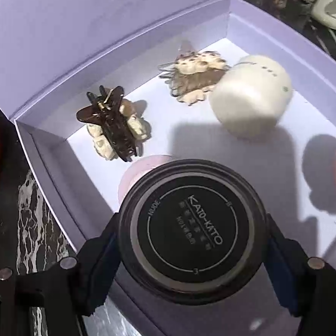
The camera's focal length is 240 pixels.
depth to the black jar seen at (192, 231): 9 cm
the point at (103, 194)/the point at (223, 183) closer to camera: the point at (223, 183)
nearer the camera, the point at (55, 172) or the point at (68, 48): the point at (68, 48)
lens-to-point at (246, 90) distance: 14 cm
depth at the point at (223, 266): 9 cm
range to the point at (9, 235): 17 cm
